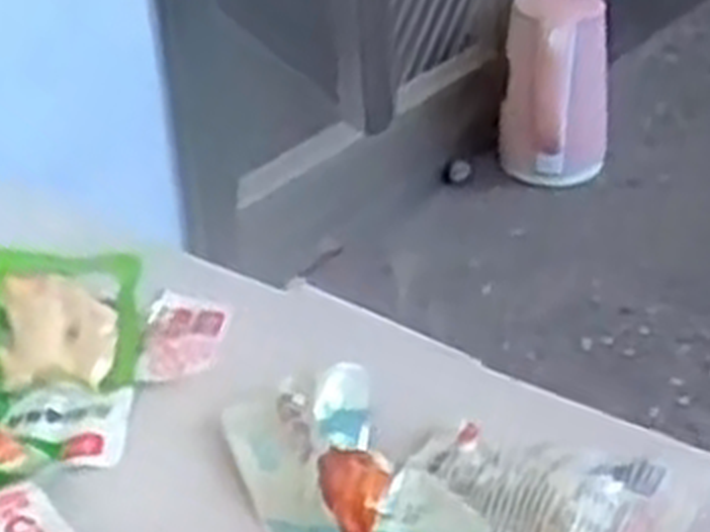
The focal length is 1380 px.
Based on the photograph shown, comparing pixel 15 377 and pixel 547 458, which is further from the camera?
pixel 15 377

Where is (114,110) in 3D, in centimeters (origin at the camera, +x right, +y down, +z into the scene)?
(-25.0, -16.3, 148.7)

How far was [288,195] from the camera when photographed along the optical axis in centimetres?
163.0

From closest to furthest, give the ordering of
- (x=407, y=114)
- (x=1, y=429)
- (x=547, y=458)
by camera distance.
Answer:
(x=547, y=458) → (x=1, y=429) → (x=407, y=114)

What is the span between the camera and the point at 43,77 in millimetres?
1485

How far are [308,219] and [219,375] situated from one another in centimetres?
95.3

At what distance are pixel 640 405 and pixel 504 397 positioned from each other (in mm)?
798

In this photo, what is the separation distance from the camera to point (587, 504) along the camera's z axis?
598 millimetres

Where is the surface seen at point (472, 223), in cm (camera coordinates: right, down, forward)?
(15.1, -5.5, 176.3)

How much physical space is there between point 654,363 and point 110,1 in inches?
26.83

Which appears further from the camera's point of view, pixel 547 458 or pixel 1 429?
pixel 1 429

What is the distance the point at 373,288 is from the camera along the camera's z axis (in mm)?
1685

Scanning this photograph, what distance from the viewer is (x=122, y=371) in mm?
731

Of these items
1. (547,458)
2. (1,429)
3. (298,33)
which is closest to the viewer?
(547,458)

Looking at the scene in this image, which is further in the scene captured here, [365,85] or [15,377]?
[365,85]

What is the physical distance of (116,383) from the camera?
28.41 inches

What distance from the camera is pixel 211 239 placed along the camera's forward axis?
160.0cm

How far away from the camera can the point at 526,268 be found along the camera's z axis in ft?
5.488

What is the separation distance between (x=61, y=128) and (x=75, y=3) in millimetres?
159

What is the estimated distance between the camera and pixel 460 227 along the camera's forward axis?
68.90 inches

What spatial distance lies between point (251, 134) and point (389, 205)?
0.239 metres

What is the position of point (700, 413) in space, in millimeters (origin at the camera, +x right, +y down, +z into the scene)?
(364, 156, 1423)

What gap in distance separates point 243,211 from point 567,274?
0.396 meters
